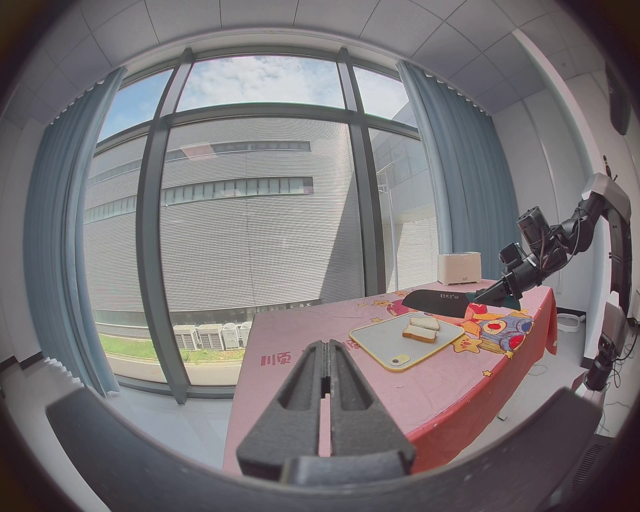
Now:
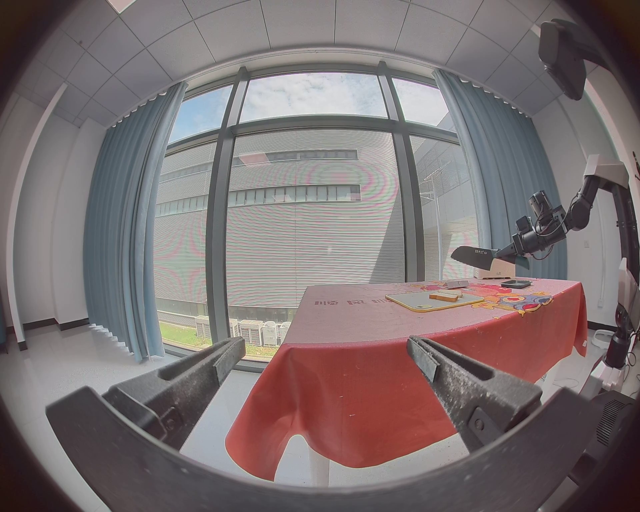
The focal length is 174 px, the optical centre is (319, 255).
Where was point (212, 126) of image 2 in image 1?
[148, 117]
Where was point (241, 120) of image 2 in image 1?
[179, 108]
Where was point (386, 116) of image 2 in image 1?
[343, 107]
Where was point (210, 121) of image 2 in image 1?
[147, 112]
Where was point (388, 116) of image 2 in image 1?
[346, 106]
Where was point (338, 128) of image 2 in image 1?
[289, 118]
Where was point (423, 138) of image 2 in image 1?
[379, 131]
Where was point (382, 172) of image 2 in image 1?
[336, 164]
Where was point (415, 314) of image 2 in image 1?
[392, 377]
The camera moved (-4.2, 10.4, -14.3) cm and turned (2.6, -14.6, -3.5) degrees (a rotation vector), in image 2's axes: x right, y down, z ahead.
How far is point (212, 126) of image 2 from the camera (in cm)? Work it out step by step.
Same point in image 1: (148, 117)
Lens distortion: too large to triangulate
Estimated depth ≈ 118.9 cm
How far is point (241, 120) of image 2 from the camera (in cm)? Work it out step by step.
Same point in image 1: (179, 108)
Lens distortion: too large to triangulate
Estimated depth ≈ 126.8 cm
